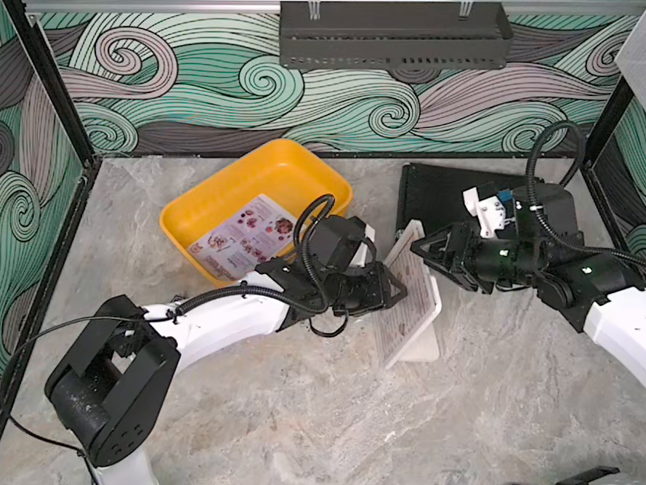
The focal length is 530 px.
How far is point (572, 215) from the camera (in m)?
0.599
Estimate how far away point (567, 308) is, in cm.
56.7
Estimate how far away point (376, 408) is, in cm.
86.4
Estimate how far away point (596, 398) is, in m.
0.877
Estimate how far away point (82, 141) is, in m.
1.216
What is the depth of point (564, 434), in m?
0.837
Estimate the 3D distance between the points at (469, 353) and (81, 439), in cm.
67.1
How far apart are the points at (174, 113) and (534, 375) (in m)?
0.890
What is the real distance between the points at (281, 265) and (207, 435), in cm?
35.5
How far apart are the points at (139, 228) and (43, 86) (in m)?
0.354
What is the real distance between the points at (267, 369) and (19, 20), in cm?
78.7
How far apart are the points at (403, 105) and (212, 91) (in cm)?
42.6
